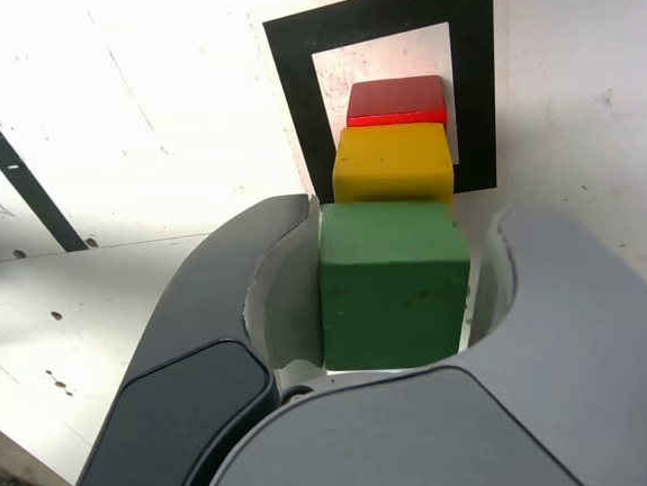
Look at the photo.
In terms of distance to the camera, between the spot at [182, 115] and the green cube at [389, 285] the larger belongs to the spot at [182, 115].
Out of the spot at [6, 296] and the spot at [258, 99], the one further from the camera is the spot at [6, 296].
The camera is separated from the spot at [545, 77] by 20 cm.
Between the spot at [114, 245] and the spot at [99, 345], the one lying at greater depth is the spot at [99, 345].
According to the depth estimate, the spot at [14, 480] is 259 cm from the camera.
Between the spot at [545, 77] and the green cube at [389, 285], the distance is 15 cm.
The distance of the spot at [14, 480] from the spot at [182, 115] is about 332 cm.
